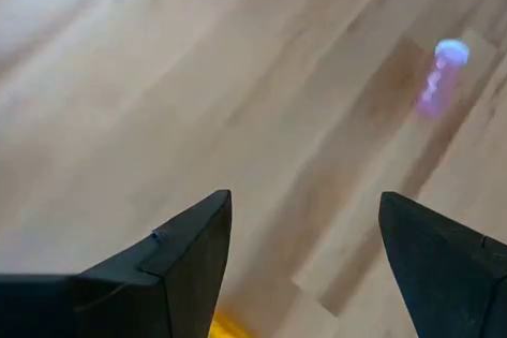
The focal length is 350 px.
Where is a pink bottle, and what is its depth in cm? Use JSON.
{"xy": [451, 59], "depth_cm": 29.8}
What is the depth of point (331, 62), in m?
0.30
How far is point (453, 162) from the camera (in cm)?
29.3
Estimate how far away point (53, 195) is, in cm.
25.8
